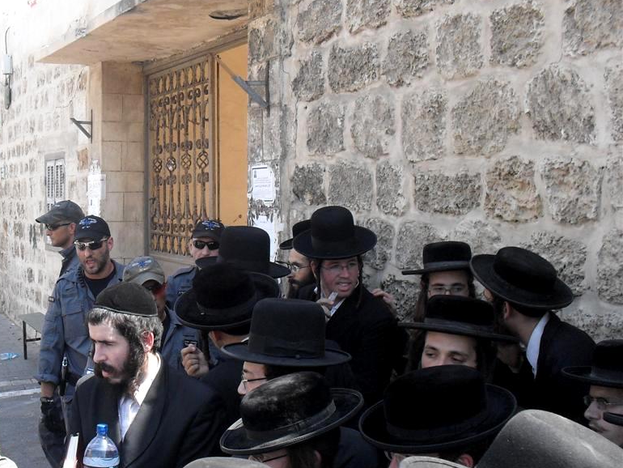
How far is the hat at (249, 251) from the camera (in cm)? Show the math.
Edges: (217, 252), (289, 271)
Real size ≈ 25.6 cm
Size in pixels = √((289 - 217)² + (271 - 252)²) = 74 px
Focal length ≈ 910 px
Depth = focal length × real size / size in pixels = 910 × 25.6 / 74 = 314.8 cm
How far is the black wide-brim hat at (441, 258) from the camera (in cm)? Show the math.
Edges: (401, 270), (470, 267)
Real size ≈ 25.1 cm
Size in pixels = √((470 - 401)² + (270 - 267)²) = 69 px
Depth = focal length × real size / size in pixels = 910 × 25.1 / 69 = 331.0 cm
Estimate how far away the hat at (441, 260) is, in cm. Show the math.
Edges: (401, 270), (470, 267)
Real size ≈ 25.2 cm
Size in pixels = √((470 - 401)² + (270 - 267)²) = 69 px
Depth = focal length × real size / size in pixels = 910 × 25.2 / 69 = 332.3 cm
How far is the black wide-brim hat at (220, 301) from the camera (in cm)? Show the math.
Edges: (180, 296), (276, 296)
Real size ≈ 30.0 cm
Size in pixels = 276 - 180 = 96 px
Depth = focal length × real size / size in pixels = 910 × 30.0 / 96 = 284.4 cm
